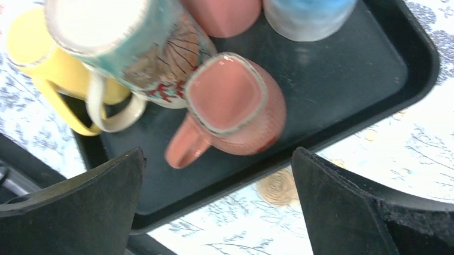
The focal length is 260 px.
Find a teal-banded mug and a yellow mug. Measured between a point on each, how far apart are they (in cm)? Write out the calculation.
Teal-banded mug: pixel (124, 29), depth ~ 14.5 cm
Yellow mug: pixel (40, 59), depth ~ 20.0 cm
Offset across the image ~ 8.6 cm
Depth offset = 20.0 - 14.5 = 5.5 cm
Straight-line distance = sqrt(offset across the image**2 + depth offset**2) = sqrt(8.6**2 + 5.5**2) = 10.2 cm
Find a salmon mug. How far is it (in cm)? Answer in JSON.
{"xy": [235, 101], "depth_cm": 15.6}
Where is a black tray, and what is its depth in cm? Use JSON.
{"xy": [352, 65], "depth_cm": 24.8}
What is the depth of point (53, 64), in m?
0.21
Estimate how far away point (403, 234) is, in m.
0.06
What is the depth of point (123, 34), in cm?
14.5
